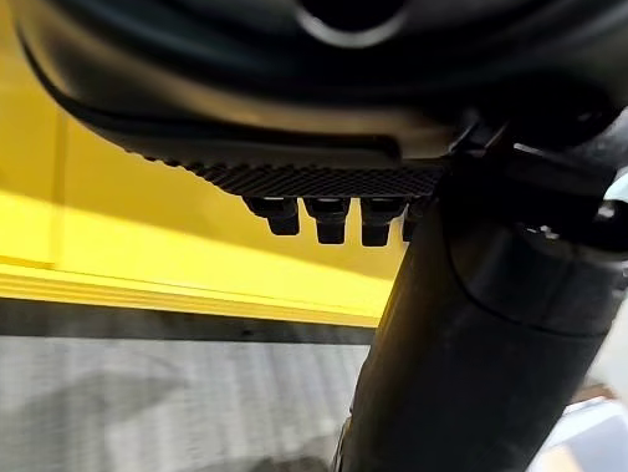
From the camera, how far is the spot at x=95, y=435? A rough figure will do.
Roughly 47 cm.
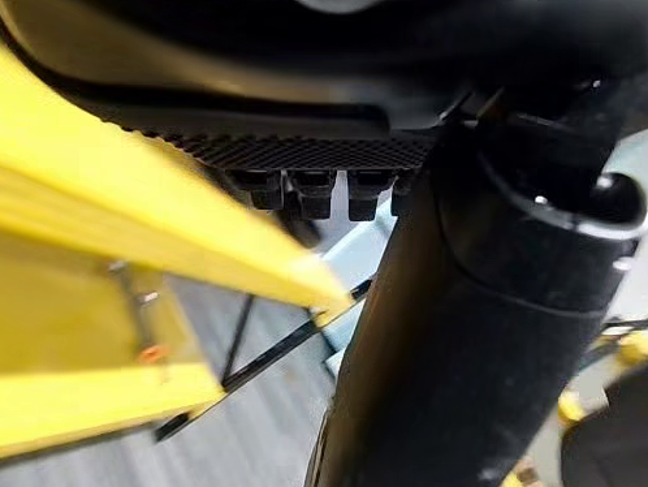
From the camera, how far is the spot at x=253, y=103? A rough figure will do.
Roughly 6 cm.
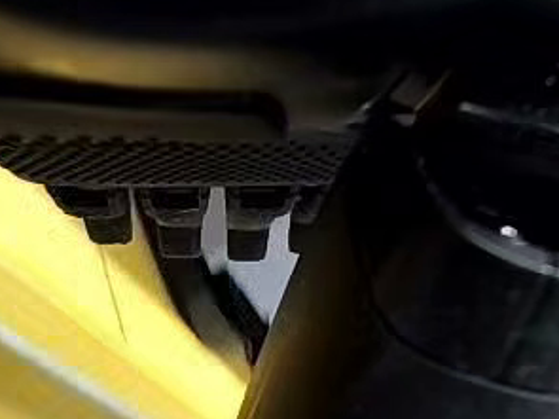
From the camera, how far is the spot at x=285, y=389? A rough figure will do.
Roughly 8 cm.
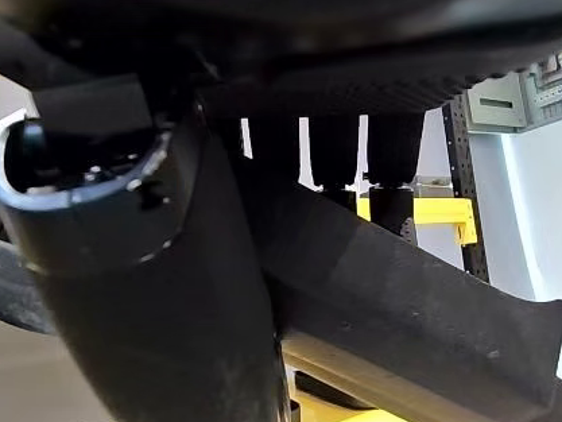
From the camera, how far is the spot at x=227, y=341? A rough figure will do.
Roughly 7 cm.
